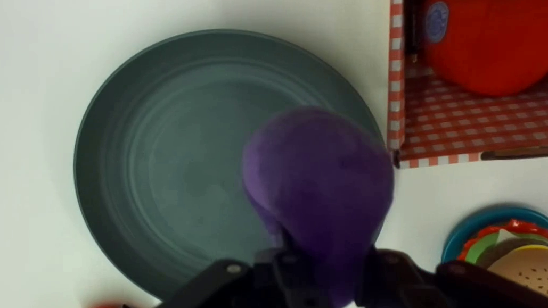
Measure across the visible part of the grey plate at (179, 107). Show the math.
Actual size ≈ 23.8 cm
Edges: (99, 245), (306, 51)
Size in the image = √((306 - 99)² + (245 - 51)²) = 284 px
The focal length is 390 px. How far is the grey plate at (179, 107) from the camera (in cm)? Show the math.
Distance from the camera = focal length · actual size / size in the image = 390 · 23.8 / 284 = 32.7 cm
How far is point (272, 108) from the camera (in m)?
0.31
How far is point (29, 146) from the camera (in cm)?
35.3
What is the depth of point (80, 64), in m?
0.32
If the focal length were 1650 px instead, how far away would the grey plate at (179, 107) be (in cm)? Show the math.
Distance from the camera = focal length · actual size / size in the image = 1650 · 23.8 / 284 = 138.3 cm
